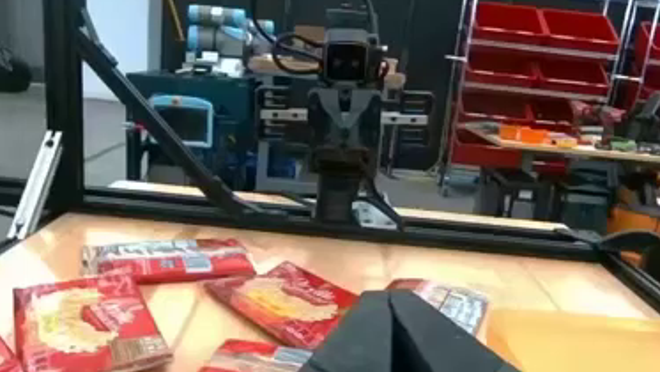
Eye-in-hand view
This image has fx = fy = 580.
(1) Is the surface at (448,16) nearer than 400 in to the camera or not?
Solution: Yes
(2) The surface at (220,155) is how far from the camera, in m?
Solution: Approximately 2.799 m.
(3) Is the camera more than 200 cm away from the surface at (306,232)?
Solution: No
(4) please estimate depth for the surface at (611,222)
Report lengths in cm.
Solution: The depth is 300.9 cm.
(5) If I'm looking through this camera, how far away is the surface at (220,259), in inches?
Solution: I'd say 24.3 in.
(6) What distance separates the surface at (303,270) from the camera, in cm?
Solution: Depth: 62.3 cm.
